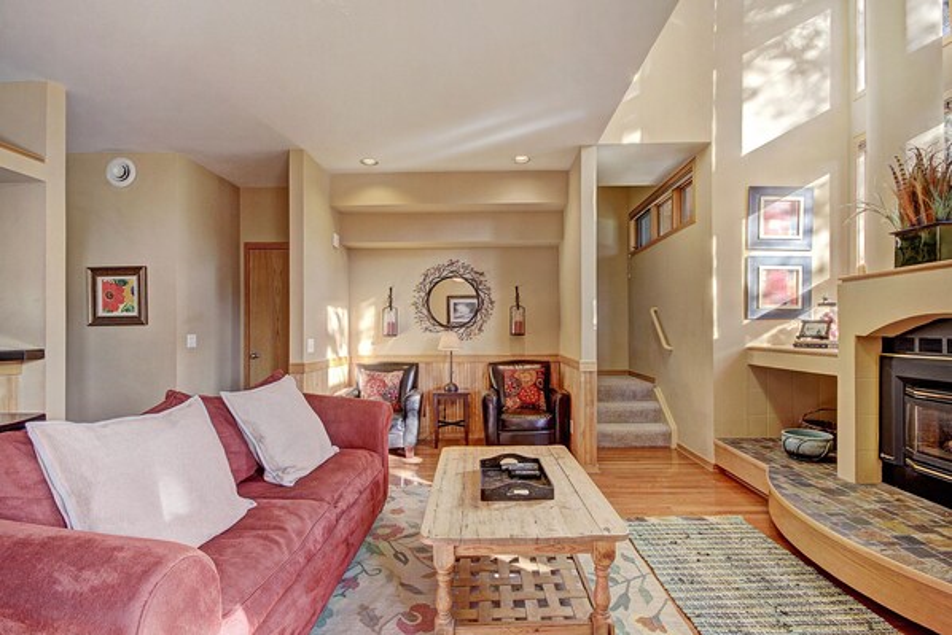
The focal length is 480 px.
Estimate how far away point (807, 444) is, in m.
3.348
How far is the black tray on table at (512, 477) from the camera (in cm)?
225.8
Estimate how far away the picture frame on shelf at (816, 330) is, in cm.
369.7
